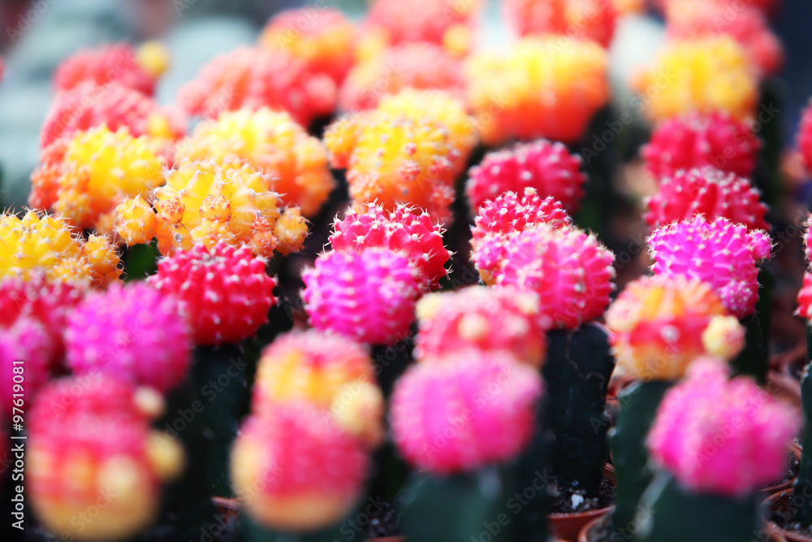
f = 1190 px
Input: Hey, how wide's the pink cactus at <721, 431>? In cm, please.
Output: 3.3
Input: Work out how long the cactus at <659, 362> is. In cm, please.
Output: 7.3
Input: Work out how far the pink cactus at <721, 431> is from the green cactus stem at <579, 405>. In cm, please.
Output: 8.2
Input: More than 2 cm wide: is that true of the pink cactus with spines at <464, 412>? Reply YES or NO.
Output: YES
